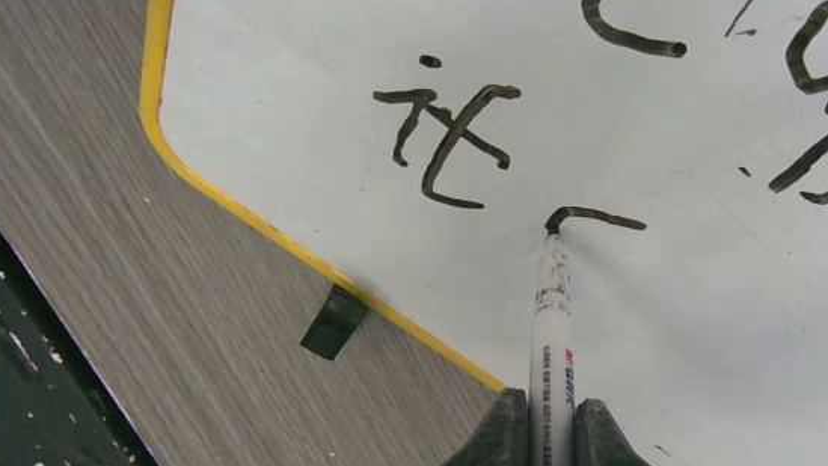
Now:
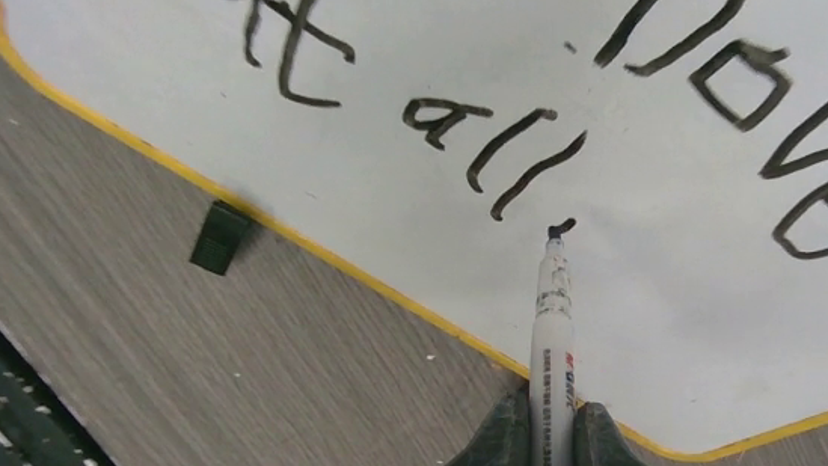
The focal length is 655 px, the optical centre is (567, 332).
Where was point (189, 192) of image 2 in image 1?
[305, 274]
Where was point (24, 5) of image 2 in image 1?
[184, 99]
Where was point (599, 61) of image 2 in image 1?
[774, 186]
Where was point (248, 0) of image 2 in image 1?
[409, 106]
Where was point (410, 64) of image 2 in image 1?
[567, 175]
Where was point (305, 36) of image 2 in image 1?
[460, 142]
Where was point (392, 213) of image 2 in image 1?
[516, 310]
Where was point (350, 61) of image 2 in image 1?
[503, 167]
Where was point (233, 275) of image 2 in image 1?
[339, 358]
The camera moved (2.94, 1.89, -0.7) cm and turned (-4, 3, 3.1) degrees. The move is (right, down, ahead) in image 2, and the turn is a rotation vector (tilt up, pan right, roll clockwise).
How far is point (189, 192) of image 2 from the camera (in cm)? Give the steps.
In image 1: (305, 274)
Lens distortion: small
Corrected for the turn = (305, 274) rotated by (4, -3, -3.1) degrees = (258, 241)
Shift in x = 258 - 189 = 69 px
Pixels from centre = 258 - 567 = -309 px
Depth = (focal length * move right - pixels from centre * move ahead) / shift = (655 * 2.94 - (-309) * (-0.7)) / 69 = (1925.7 - 216.3) / 69 = 1709.4 / 69 = 24.8 cm
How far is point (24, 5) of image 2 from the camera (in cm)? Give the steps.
In image 1: (184, 99)
Lens distortion: small
Corrected for the turn = (184, 99) rotated by (4, -3, -3.1) degrees = (111, 61)
Shift in x = 111 - 24 = 87 px
Pixels from centre = 111 - 567 = -456 px
Depth = (focal length * move right - pixels from centre * move ahead) / shift = (655 * 2.94 - (-456) * (-0.7)) / 87 = (1925.7 - 319.2) / 87 = 1606.5 / 87 = 18.5 cm
